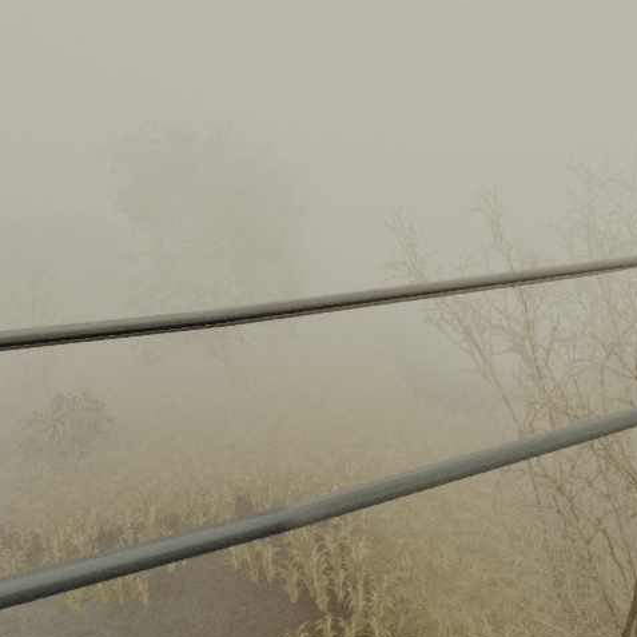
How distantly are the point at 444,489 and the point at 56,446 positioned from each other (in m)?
20.9

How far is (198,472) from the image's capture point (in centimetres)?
2087

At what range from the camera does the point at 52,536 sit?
16.2 m

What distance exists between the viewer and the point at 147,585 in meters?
13.7

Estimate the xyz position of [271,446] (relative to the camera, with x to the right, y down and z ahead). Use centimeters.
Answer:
(-237, 645, 2182)

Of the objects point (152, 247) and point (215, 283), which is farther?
point (152, 247)

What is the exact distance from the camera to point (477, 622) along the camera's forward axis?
12268 mm

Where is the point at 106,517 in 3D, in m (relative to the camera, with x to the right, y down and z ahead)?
(-9.02, 8.42, 18.29)

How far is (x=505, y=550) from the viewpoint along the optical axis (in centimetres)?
1394

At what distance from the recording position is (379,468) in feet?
65.3

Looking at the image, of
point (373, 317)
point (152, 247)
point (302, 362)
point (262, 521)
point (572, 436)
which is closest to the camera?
point (262, 521)

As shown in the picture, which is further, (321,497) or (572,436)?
(572,436)

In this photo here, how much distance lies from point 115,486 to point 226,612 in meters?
8.83

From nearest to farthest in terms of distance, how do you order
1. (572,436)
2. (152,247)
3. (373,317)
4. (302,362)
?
(572,436) → (302,362) → (152,247) → (373,317)

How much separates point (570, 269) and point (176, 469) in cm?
2113

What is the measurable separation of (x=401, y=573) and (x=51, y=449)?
20.2 metres

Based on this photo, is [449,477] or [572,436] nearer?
[449,477]

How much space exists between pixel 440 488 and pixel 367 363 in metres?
14.3

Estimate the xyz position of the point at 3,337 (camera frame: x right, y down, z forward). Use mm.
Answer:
(-1425, 83, 1906)

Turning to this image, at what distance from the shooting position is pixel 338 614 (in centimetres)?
1314
